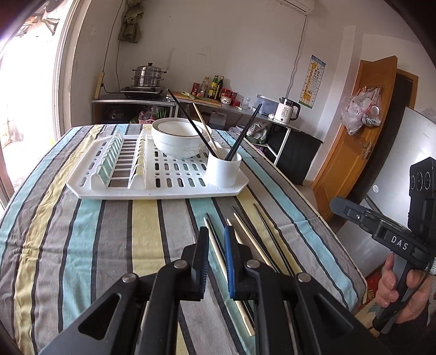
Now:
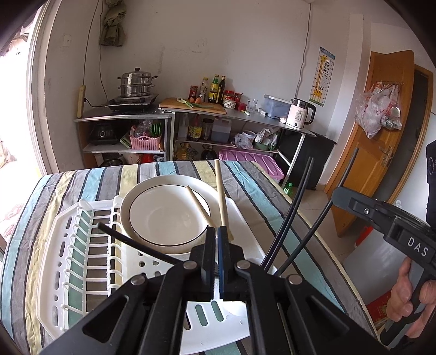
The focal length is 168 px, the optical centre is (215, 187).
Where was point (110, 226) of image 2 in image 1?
[137, 144]
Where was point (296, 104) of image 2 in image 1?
[283, 102]
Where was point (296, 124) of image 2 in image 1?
[282, 119]
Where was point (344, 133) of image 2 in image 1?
[330, 133]
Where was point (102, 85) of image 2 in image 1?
[116, 75]
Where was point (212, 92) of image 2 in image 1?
[211, 89]
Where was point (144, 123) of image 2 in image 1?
[152, 109]
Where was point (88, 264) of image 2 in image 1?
[119, 158]
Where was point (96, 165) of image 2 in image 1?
hidden
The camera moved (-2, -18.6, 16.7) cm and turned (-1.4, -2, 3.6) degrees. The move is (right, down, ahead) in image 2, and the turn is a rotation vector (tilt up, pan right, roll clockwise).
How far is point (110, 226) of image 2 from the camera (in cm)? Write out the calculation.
Match in image 1: (137, 144)
Lens distortion: too large to triangulate
Estimated depth ≈ 25.5 cm
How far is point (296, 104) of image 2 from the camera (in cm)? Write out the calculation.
Match in image 1: (283, 102)
Lens distortion: too large to triangulate
Estimated depth ≈ 104.6 cm
